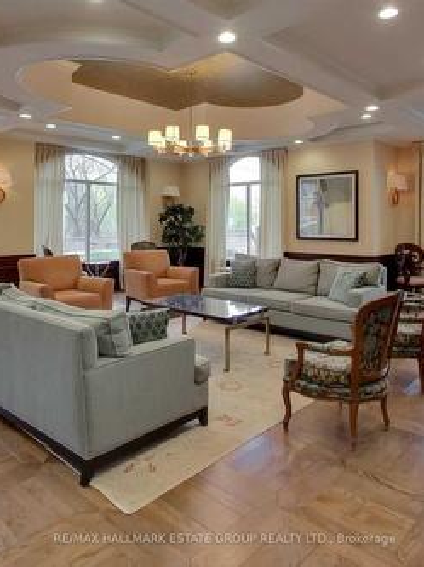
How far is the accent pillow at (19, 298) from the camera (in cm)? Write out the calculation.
Opposite edges: (0, 293), (35, 303)
True size ≈ 25.5 cm
Apparent size = √((35 − 0)² + (303 − 293)²) = 36 px
Focal length ≈ 480 px
Depth = focal length × true size ÷ apparent size = 480 × 25.5 ÷ 36 = 340.0 cm
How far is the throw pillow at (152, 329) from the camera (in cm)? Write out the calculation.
Opposite edges: (128, 320), (169, 320)
True size ≈ 25.7 cm
Apparent size = 169 − 128 = 41 px
Depth = focal length × true size ÷ apparent size = 480 × 25.7 ÷ 41 = 300.9 cm
